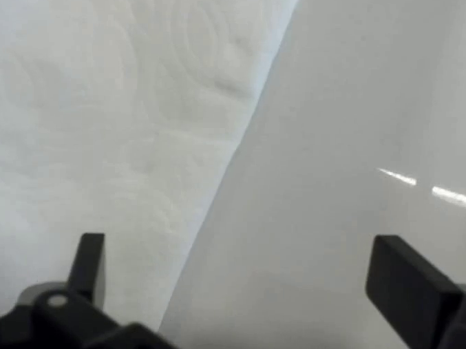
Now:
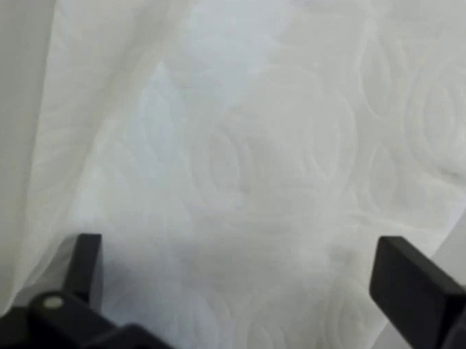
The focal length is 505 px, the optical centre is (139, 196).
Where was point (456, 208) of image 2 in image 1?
[240, 119]
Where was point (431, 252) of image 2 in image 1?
[220, 161]
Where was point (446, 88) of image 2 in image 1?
[205, 9]
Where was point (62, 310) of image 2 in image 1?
on the gripper
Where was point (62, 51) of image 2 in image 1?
out of view
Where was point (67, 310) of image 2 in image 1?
on the gripper
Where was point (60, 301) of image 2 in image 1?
on the gripper
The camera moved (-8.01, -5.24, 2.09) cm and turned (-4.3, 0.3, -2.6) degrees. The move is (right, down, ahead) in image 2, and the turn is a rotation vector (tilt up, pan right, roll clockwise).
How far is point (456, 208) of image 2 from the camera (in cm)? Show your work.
Match in image 1: (240, 119)
Lens distortion: small
Without the rotation = (240, 119) rotated by (4.3, -0.3, 2.6) degrees = (243, 85)
Disparity in x = 243 - 456 = -213 px
Pixels from centre = 243 - 139 = 104 px
Depth = (focal length * move right - pixels from centre * move ahead) / disparity = (505 * (-8.01) - 104 * 2.09) / (-213) = (-4045.05 - 217.36) / (-213) = -4262.41 / (-213) = 20.0 cm
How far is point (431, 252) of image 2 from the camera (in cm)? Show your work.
Match in image 1: (220, 161)
Lens distortion: small
Without the rotation = (220, 161) rotated by (4.3, -0.3, 2.6) degrees = (220, 126)
Disparity in x = 220 - 431 = -211 px
Pixels from centre = 220 - 139 = 81 px
Depth = (focal length * move right - pixels from centre * move ahead) / disparity = (505 * (-8.01) - 81 * 2.09) / (-211) = (-4045.05 - 169.29) / (-211) = -4214.34 / (-211) = 20.0 cm
